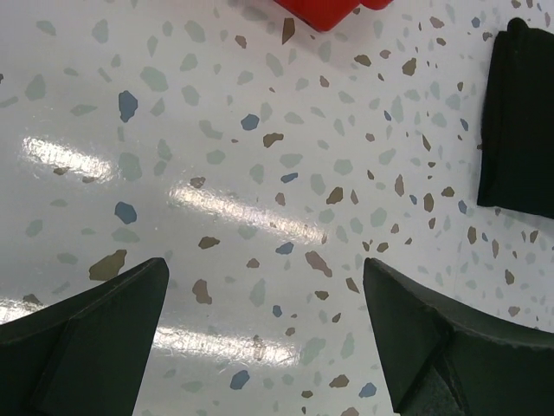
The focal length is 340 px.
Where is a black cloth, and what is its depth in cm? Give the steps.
Pixel: (518, 112)
Edge pixels: (515, 209), (526, 24)
Size in pixels = √((526 − 515)² + (209 − 24)²) = 185 px
Real size ≈ 22.6 cm
Distance from the camera = focal length × real size / size in pixels = 340 × 22.6 / 185 = 41.5 cm
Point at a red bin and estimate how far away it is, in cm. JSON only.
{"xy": [322, 15], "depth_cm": 27.3}
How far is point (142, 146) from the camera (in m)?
0.23
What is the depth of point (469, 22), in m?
0.38
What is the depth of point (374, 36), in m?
0.32
